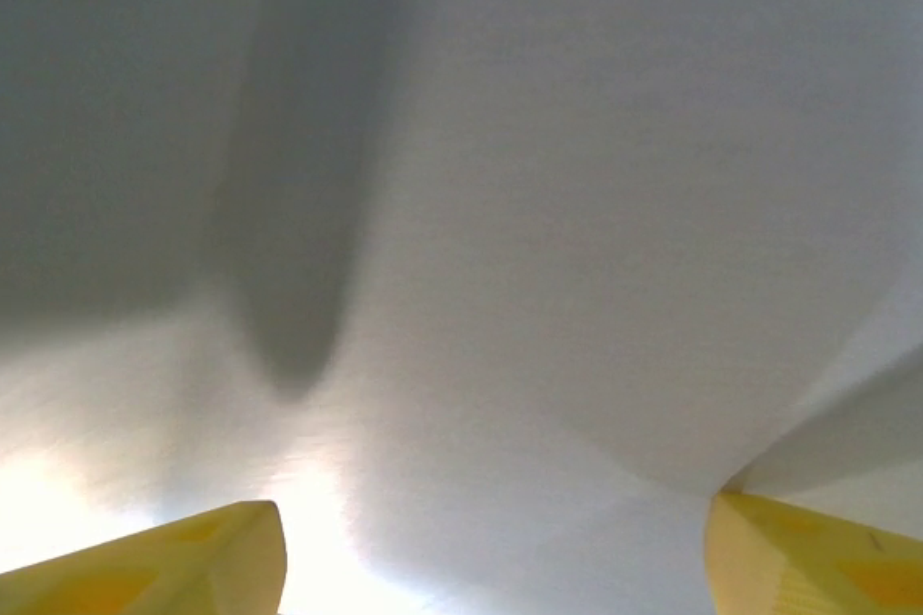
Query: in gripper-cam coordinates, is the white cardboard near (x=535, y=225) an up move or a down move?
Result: Up
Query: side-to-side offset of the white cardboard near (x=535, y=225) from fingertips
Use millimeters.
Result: Right: 4 millimetres
